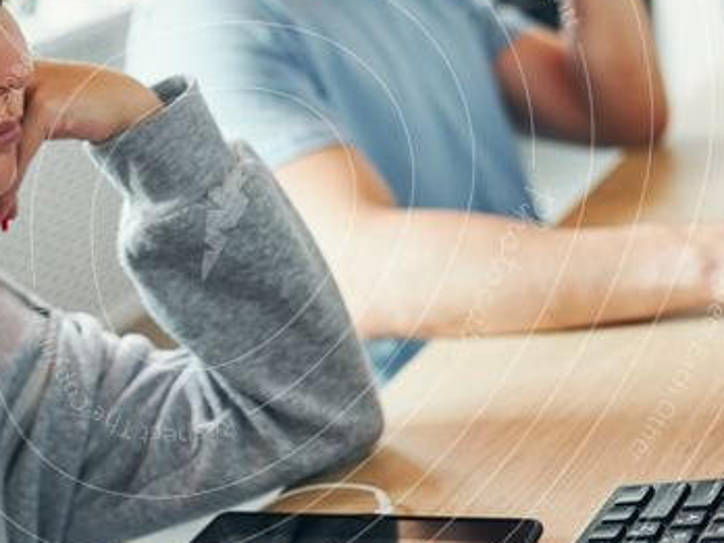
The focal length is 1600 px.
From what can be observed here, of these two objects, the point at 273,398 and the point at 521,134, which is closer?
the point at 273,398

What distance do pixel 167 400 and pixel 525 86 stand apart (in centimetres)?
34

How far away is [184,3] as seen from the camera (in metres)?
0.70

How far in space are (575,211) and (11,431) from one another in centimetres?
30

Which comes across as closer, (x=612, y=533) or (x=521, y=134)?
(x=612, y=533)

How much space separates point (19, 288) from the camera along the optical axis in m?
0.69

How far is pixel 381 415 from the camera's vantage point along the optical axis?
2.14 feet

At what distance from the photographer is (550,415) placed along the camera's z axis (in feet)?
2.01

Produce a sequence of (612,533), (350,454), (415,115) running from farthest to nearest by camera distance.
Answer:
(415,115) → (350,454) → (612,533)

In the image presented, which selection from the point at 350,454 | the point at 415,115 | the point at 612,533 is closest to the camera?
the point at 612,533

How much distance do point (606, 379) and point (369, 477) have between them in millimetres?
98

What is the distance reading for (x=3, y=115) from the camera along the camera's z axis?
60 cm

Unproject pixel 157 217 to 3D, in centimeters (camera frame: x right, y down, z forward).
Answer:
(-8, -2, 65)

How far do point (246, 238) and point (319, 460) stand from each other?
0.31ft

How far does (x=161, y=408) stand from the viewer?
0.67 m

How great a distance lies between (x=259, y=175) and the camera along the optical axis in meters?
0.66

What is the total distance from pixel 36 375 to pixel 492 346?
0.64 feet

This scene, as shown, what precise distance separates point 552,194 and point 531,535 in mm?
405

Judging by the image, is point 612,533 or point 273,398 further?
point 273,398

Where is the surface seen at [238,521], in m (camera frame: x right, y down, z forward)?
(-0.05, 0.09, 0.60)

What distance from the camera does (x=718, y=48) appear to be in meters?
1.14

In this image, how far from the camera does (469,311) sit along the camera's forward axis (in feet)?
2.29

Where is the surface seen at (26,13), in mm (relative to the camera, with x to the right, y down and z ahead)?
(-140, -108, 663)
